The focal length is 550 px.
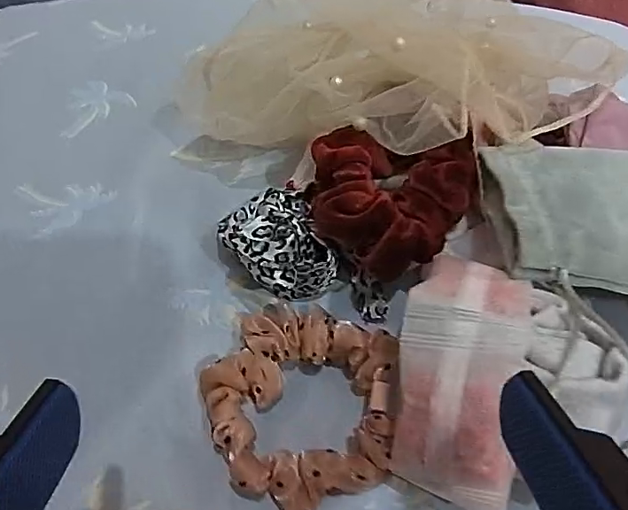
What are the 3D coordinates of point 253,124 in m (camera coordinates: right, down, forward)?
(-0.025, -0.055, 0.223)

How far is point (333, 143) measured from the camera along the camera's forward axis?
0.21 metres

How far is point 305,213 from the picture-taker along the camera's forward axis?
0.21m

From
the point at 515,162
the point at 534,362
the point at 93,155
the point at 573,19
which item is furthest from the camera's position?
the point at 573,19

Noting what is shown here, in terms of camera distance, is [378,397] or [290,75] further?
[290,75]

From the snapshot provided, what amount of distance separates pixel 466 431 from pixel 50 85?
297mm

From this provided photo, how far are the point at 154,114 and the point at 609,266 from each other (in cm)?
23.6

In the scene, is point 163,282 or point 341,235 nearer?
point 341,235

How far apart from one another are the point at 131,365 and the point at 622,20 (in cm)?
58.7

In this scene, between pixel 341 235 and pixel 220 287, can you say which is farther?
pixel 220 287

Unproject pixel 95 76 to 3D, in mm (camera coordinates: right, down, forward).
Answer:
(-134, -109, 302)

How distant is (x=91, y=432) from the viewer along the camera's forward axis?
176 millimetres

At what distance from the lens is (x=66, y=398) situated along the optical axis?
0.10 m

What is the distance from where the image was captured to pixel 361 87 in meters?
0.21

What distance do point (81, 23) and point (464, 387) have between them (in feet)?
1.16

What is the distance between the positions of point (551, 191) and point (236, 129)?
0.13m

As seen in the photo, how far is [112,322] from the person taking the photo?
0.669 feet

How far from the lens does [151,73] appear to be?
0.31 metres

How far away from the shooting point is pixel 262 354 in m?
0.19

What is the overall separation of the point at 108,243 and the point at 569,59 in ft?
0.74

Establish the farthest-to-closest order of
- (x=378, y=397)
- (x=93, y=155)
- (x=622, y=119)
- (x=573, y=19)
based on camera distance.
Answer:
(x=573, y=19) > (x=93, y=155) > (x=622, y=119) > (x=378, y=397)

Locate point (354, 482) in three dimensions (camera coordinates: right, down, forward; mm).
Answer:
(14, 75, 169)

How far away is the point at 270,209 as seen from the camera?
0.685 ft
